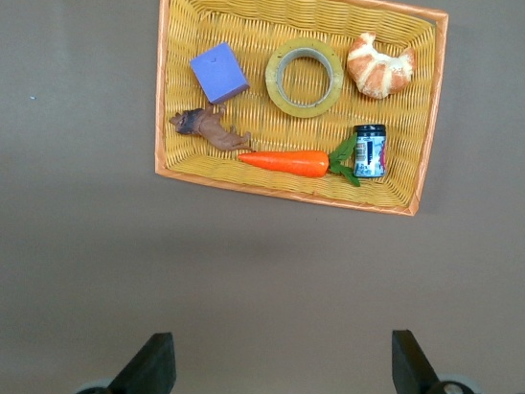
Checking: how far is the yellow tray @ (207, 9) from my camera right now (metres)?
0.549 m
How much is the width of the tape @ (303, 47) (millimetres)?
112 mm
